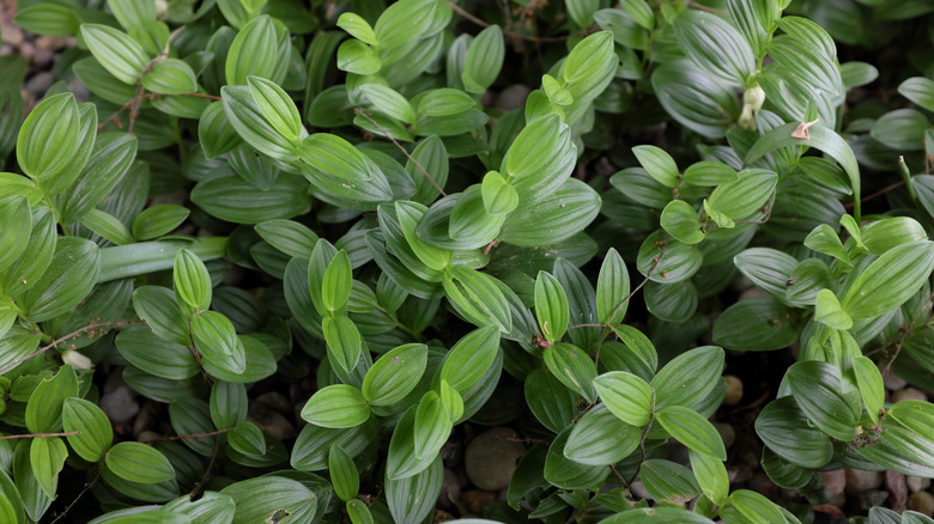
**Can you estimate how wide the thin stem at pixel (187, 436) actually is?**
2 millimetres.

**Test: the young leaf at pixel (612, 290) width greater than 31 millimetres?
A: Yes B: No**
B

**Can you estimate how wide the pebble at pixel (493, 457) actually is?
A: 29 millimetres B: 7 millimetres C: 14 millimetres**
A

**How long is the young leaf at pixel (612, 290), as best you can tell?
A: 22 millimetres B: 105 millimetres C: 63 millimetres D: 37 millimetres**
D

